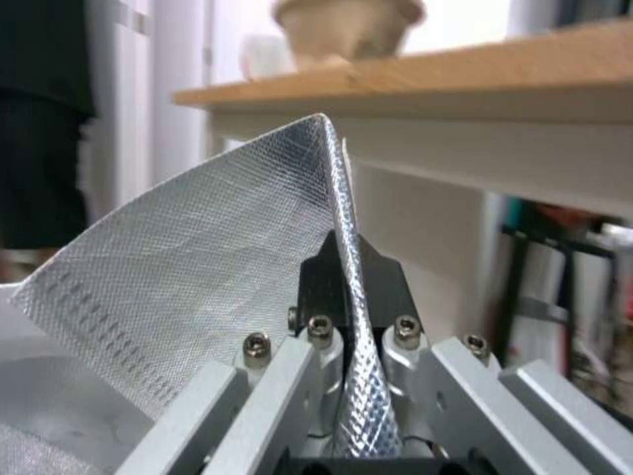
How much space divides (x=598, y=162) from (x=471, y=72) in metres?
0.101

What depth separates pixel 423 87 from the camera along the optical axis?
0.218 m

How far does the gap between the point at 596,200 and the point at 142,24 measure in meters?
1.145

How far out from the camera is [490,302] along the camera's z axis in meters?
1.036

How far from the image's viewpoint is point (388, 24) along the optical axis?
33.5cm

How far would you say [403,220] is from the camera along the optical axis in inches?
41.59

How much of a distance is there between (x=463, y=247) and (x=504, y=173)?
69.5cm

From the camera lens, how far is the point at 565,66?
6.01 inches

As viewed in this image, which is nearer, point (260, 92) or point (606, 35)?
point (606, 35)

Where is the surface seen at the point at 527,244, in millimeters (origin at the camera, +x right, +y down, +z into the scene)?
(587, 3, 879)

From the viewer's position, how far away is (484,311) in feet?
3.353

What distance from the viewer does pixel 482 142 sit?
0.885ft

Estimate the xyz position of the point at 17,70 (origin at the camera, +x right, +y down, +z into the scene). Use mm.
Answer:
(-755, -330, 807)

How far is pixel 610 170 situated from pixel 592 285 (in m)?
0.864

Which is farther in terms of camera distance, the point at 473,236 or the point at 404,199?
the point at 404,199

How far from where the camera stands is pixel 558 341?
0.939 m

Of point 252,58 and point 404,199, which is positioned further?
point 404,199
